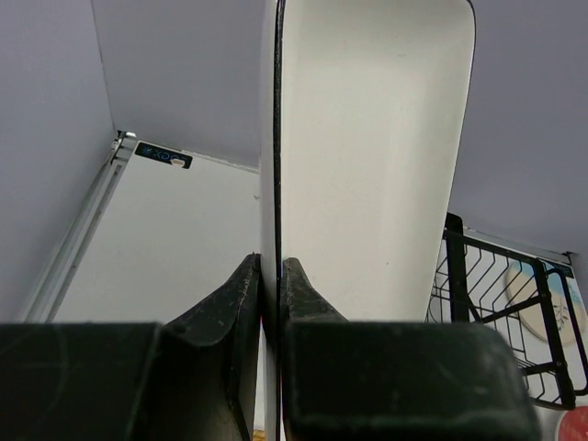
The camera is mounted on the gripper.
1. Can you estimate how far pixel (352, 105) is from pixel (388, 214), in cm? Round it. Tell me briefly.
A string stretched from pixel (388, 214) to pixel (352, 105) would measure 8 cm.
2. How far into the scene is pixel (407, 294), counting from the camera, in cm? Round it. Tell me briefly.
The range from the camera to pixel (407, 294) is 24 cm.
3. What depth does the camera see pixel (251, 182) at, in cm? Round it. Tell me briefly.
The depth of pixel (251, 182) is 77 cm.
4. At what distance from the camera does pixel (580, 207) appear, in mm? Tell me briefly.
Looking through the camera, pixel (580, 207) is about 803 mm away.
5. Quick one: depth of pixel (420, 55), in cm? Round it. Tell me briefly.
The range from the camera to pixel (420, 55) is 20 cm.
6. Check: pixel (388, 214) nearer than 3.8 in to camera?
no
